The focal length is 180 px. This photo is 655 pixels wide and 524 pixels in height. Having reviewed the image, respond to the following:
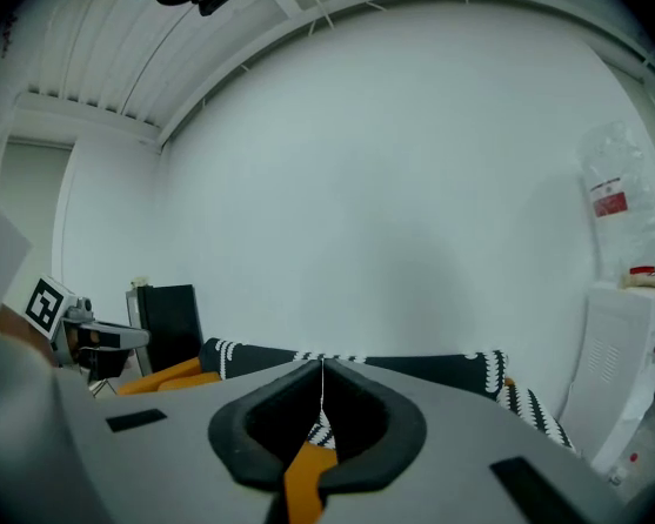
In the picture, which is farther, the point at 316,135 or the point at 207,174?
the point at 207,174

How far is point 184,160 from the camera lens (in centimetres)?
129.0

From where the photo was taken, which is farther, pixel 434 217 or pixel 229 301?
pixel 229 301

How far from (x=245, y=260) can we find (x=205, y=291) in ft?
1.510

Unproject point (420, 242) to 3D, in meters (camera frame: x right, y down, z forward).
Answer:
(0.318, -0.069, 0.573)

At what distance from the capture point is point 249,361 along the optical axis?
0.796 metres

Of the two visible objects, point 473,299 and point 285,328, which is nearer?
point 473,299

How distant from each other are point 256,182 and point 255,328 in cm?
77.1

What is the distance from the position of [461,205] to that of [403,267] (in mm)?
297

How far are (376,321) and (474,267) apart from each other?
391mm

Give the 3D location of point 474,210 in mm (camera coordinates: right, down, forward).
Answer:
(496, -179, 497)

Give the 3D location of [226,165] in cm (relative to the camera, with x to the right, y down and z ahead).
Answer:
(-65.0, -63.6, 99.3)

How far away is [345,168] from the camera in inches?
26.94

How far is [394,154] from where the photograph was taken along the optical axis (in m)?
0.606

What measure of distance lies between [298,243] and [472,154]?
2.526 feet

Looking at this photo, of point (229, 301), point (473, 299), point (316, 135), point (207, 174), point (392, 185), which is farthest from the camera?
point (207, 174)

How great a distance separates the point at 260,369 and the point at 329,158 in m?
1.031

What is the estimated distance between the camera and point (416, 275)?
57.6cm

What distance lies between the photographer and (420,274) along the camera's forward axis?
0.572 meters

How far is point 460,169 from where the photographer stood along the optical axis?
1.678 ft

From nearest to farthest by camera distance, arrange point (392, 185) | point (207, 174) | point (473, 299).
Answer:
point (473, 299), point (392, 185), point (207, 174)

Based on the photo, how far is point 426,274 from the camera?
1.848ft

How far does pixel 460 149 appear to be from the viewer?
0.507m
